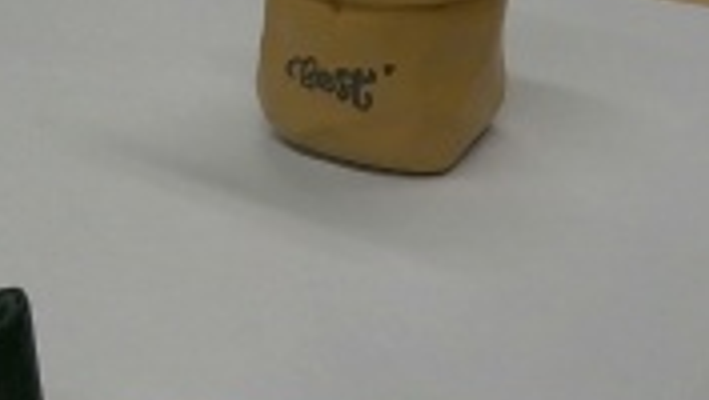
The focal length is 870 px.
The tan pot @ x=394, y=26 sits 25.9 cm from the camera.
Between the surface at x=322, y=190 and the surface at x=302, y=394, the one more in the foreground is the surface at x=302, y=394.
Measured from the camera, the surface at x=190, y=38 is 39.9 cm away.
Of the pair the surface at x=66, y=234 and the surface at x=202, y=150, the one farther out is the surface at x=202, y=150.
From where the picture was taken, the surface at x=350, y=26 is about 26.2 cm away.
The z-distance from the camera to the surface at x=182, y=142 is 31.6 cm.
